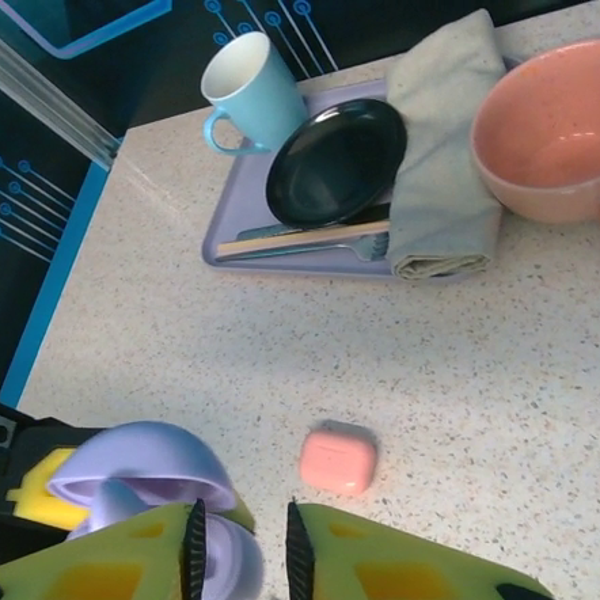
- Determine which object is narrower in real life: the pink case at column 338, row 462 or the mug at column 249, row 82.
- The pink case.
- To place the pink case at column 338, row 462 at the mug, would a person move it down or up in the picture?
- Up.
